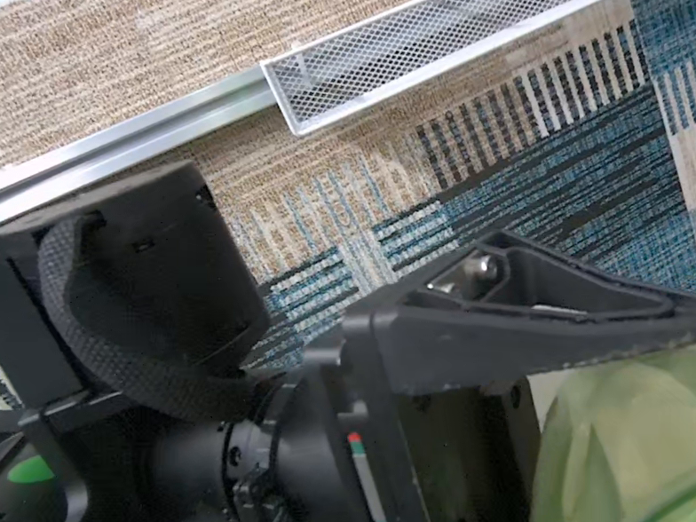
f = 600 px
Please verify whether the lens is less than 300 mm from the spot at pixel (278, 253). Reply YES or NO. NO.
In this picture, how far from the camera is the spot at pixel (319, 480)? About 171 mm.
Who's farther from the camera here, the spot at pixel (436, 16) or the spot at pixel (468, 156)? Farther: the spot at pixel (468, 156)
